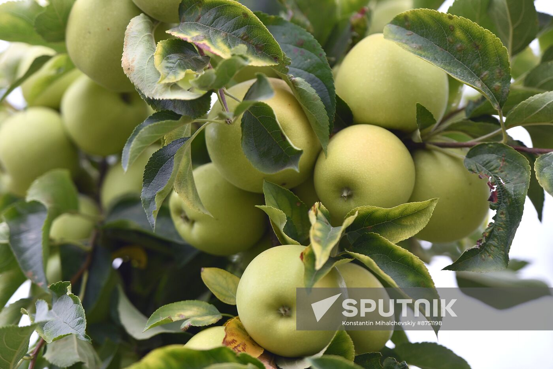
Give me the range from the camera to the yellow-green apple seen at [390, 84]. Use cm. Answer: 50.0 centimeters
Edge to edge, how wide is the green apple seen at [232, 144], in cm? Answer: 6.8 centimeters
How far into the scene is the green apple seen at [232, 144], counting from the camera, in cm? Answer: 47.8 centimeters
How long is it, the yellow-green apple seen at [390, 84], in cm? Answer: 7.3 centimeters
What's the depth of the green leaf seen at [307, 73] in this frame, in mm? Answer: 512 millimeters
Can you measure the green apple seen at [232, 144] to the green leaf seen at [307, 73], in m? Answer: 0.076 meters
